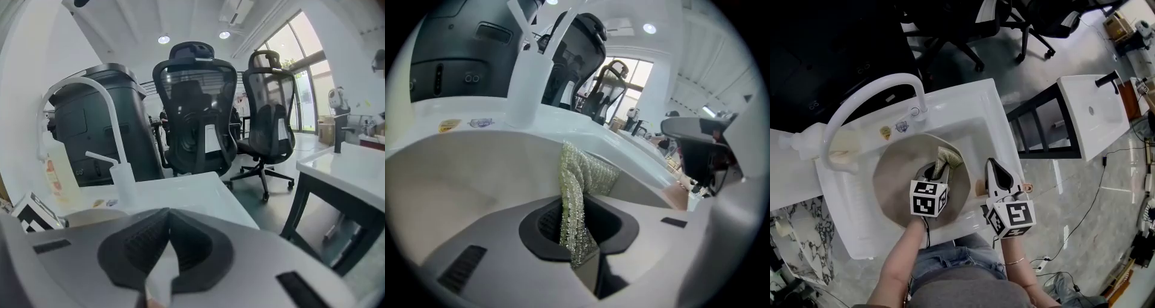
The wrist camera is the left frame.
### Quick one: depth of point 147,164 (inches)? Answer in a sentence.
From the lens, point 147,164 is about 21.3 inches away.

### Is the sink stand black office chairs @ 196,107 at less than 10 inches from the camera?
nope

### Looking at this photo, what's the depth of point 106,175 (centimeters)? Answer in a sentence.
Point 106,175 has a depth from the camera of 44.2 centimeters.

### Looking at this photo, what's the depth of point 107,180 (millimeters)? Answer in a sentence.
Point 107,180 lies at roughly 446 millimeters from the camera.

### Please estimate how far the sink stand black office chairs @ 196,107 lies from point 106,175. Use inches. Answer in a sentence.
Taking depth into account, the sink stand black office chairs @ 196,107 and point 106,175 are 23.9 inches apart.

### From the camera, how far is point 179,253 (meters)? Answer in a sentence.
In this image, the depth of point 179,253 is roughly 0.087 meters.

